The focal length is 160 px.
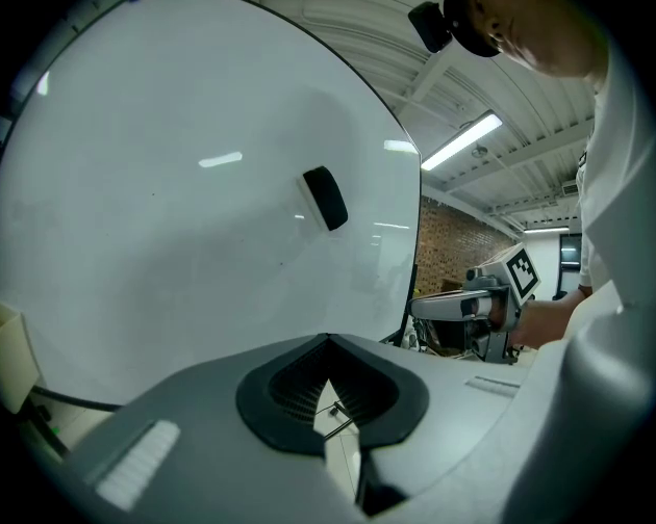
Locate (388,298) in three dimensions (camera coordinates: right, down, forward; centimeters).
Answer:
(22.2, 13.6, 54.5)

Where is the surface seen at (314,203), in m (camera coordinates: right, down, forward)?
(-0.025, -0.112, 0.286)

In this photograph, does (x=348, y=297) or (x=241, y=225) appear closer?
(x=241, y=225)

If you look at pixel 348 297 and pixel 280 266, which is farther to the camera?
pixel 348 297

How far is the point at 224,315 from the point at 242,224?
137 millimetres

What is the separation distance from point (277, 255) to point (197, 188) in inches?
5.98

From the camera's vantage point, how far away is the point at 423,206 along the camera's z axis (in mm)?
2614

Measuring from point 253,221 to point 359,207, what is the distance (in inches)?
10.26

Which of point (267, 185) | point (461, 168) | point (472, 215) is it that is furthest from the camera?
point (472, 215)

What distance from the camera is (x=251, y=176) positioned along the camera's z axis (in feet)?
0.67

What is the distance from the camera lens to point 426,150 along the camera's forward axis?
185.5cm

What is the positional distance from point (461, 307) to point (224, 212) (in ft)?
1.06

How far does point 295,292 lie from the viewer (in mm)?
279

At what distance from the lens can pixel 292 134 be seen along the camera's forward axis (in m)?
0.23

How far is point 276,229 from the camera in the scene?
9.55 inches

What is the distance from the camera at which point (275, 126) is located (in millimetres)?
211

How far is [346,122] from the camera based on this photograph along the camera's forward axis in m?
0.31

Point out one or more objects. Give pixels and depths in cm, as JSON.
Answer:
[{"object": "eraser", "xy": [325, 198], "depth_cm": 26.4}]
